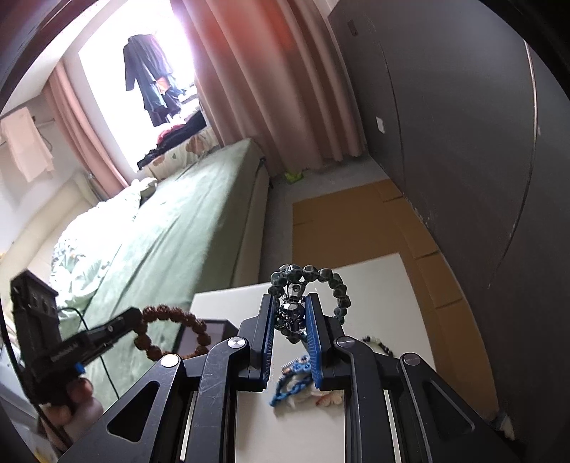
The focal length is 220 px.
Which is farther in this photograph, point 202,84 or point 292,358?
point 202,84

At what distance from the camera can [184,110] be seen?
76.17 inches

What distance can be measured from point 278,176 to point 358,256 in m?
1.053

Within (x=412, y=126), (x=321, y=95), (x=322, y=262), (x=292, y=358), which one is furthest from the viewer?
(x=321, y=95)

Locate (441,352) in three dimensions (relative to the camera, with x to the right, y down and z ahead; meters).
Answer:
(0.498, 0.347, 0.524)

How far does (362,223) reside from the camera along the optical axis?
108.5 cm

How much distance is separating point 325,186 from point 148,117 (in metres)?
1.907

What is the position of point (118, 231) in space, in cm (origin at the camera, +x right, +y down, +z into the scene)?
(-106.2, -8.8, 107.5)

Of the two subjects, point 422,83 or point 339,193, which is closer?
point 422,83

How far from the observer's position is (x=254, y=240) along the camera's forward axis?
1.001 meters

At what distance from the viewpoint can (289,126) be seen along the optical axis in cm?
137.6

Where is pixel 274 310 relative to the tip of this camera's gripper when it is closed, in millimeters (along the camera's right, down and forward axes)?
(-8, -2, -17)

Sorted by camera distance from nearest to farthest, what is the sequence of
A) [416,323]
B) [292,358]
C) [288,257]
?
[416,323] → [292,358] → [288,257]

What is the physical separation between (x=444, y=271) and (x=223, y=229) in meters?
0.867

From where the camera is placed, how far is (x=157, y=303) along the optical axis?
0.498 m

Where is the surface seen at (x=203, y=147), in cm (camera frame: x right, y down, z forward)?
(-68.4, -79.3, 157.3)

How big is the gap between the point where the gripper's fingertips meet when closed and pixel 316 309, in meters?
0.028

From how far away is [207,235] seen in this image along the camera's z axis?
665 mm

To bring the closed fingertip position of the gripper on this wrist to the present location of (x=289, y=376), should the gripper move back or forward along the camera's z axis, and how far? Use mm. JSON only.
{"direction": "forward", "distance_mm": 145}

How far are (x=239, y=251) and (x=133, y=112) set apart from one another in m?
2.079

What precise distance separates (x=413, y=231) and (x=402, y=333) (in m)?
0.811

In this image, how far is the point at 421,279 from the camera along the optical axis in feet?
2.431

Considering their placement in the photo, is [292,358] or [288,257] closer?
[292,358]

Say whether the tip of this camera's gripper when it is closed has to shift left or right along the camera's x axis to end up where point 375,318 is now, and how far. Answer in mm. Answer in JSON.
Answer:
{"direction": "right", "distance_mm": 128}

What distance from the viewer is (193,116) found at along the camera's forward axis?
1.526 m

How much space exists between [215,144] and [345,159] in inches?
41.14

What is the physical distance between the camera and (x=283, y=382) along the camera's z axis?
26.9cm
